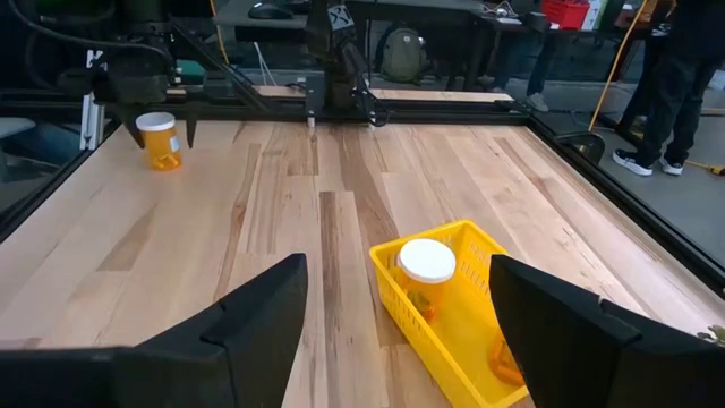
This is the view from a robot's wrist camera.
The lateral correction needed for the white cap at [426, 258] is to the right.
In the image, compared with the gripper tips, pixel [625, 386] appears lower.
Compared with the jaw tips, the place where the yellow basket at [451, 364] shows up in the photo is lower.
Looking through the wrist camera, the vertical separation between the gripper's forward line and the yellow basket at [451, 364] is 124 mm down.
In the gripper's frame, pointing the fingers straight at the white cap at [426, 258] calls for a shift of 35 mm right and 86 mm down.
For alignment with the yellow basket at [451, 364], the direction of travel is right.
